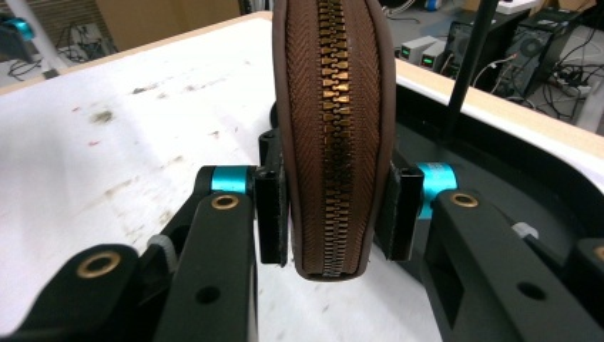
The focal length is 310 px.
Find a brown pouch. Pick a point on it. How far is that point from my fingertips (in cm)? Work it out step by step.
Where the fingertips would meet: at (325, 194), depth ≈ 11.2 cm
Brown pouch: at (332, 43), depth ≈ 7.6 cm
Ahead = object depth - fingertip depth = 7.6 - 11.2 = -3.6 cm
Right of the fingertips ≈ -0.1 cm
Down from the fingertips ≈ -4.0 cm
Straight-line distance = √(ahead² + right² + down²) = √((-3.6)² + (-0.1)² + (-4.0)²) = 5.4 cm
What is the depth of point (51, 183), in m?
0.298
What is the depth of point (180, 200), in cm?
27.1
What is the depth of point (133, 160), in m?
0.315
